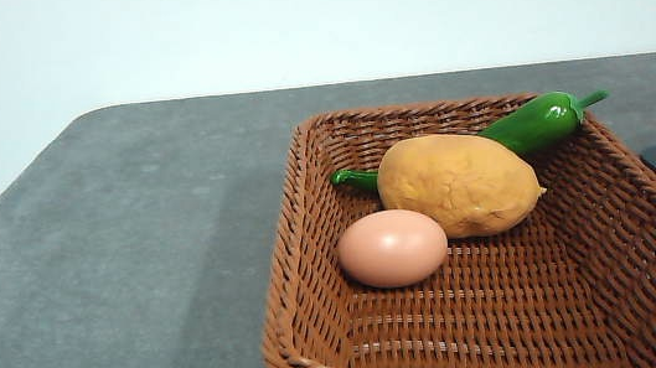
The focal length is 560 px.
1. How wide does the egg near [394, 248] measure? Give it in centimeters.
6 centimeters
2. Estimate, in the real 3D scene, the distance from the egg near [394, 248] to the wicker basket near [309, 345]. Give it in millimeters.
86 millimeters
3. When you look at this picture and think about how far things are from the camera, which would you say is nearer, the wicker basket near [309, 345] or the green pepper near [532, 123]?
the wicker basket
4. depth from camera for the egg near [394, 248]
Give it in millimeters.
296 millimeters
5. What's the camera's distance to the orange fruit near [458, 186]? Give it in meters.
0.32 meters
